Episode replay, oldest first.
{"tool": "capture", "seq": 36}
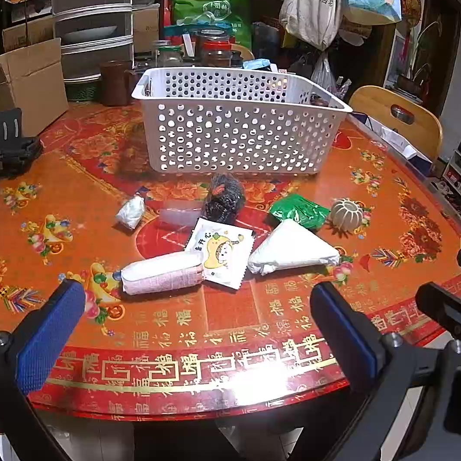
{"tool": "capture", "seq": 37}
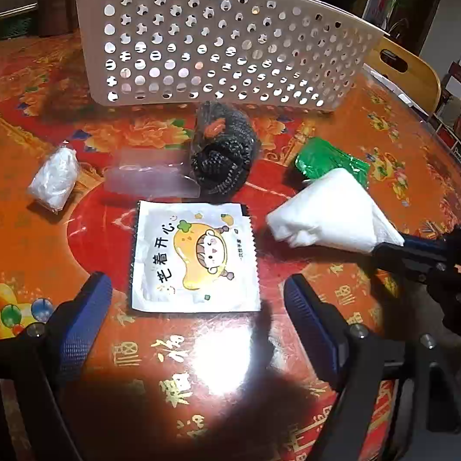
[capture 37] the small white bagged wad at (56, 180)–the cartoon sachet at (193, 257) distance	91 mm
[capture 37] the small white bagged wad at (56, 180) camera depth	139 mm
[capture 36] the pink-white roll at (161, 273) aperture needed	33 mm
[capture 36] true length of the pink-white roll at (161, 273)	75 mm
